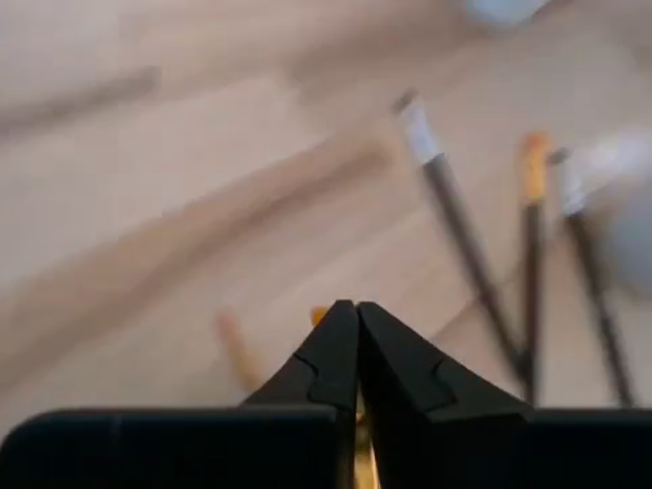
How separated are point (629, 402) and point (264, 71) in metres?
0.23

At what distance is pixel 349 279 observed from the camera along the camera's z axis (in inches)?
6.80

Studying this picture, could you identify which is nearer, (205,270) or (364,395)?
(364,395)

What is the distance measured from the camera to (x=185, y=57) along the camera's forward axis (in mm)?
175

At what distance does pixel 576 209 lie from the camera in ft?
0.80

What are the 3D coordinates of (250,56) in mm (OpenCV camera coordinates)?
(-32, -81, 188)

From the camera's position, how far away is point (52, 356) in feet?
0.41

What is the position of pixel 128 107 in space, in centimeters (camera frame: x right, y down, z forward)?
(-7.2, -5.0, 15.8)

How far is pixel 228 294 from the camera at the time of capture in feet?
0.50

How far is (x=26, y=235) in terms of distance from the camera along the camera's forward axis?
5.21 inches

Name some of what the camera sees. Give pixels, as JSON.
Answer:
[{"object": "brush", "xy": [357, 438]}]

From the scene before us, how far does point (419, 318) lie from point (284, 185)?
0.251ft

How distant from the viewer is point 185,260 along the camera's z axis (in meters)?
0.15

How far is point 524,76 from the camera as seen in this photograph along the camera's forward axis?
264 millimetres

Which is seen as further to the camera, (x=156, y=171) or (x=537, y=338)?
(x=537, y=338)

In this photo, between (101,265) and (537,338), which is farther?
(537,338)

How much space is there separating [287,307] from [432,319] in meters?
0.06

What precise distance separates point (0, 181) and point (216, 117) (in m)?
0.08
